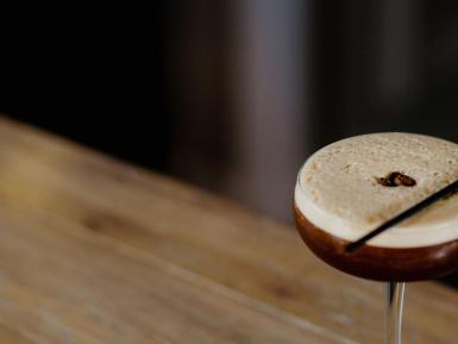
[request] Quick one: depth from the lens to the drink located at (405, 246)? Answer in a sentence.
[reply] Relative to the camera, the drink located at (405, 246) sits at a depth of 0.550 m.
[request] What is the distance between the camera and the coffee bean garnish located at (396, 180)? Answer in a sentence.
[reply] The coffee bean garnish located at (396, 180) is at a depth of 0.575 m.
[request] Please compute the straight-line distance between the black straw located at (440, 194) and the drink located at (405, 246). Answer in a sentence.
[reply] From the black straw located at (440, 194) to the drink located at (405, 246) it is 0.028 m.
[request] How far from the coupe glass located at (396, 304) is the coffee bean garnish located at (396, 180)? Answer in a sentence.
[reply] The distance separating the coffee bean garnish located at (396, 180) and the coupe glass located at (396, 304) is roughly 0.076 m.
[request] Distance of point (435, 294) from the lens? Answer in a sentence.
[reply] From where the picture was taken, point (435, 294) is about 0.706 m away.
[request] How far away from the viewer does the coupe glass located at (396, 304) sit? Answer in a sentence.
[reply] The distance between the lens and the coupe glass located at (396, 304) is 0.621 m.
